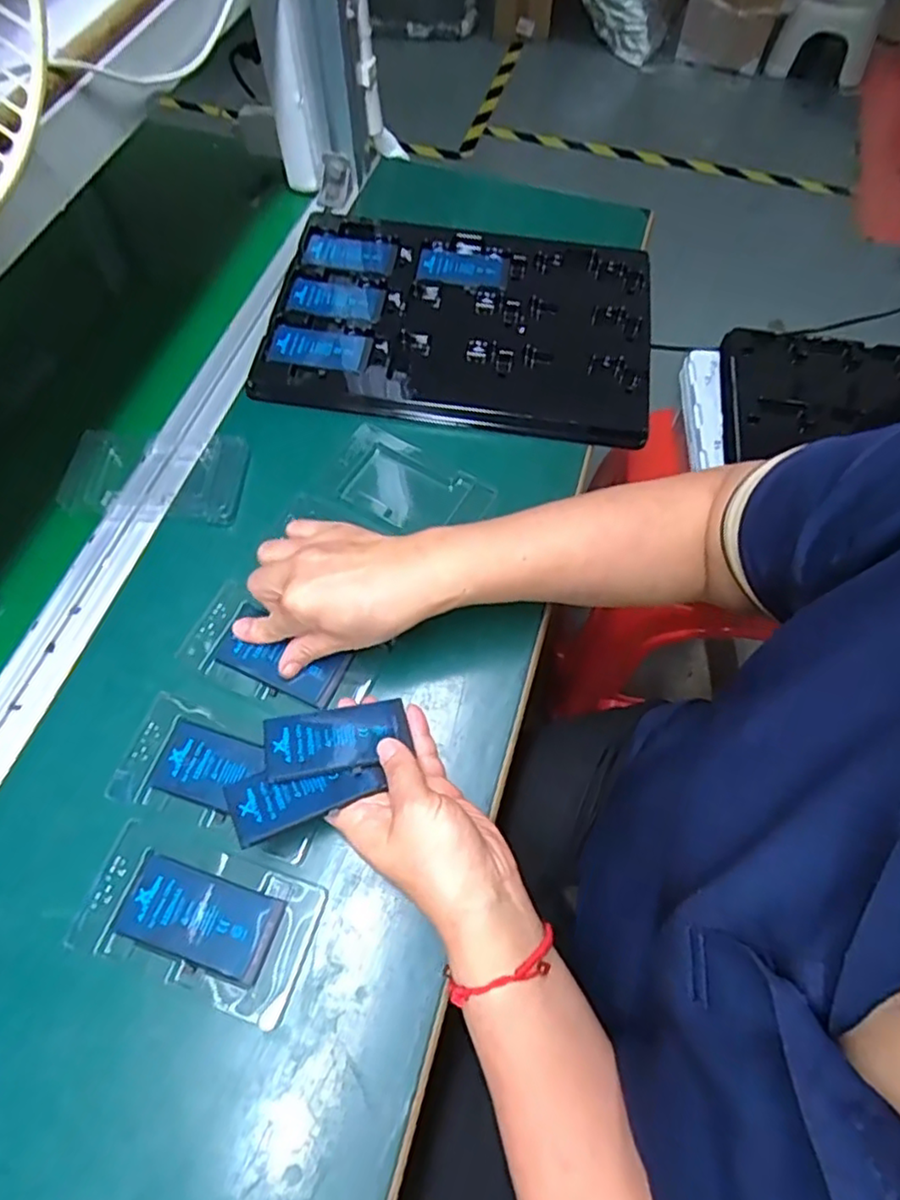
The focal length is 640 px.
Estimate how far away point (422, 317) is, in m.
0.573
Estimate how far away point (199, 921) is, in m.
0.364
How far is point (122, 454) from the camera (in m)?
0.502
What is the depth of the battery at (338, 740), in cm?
38.9
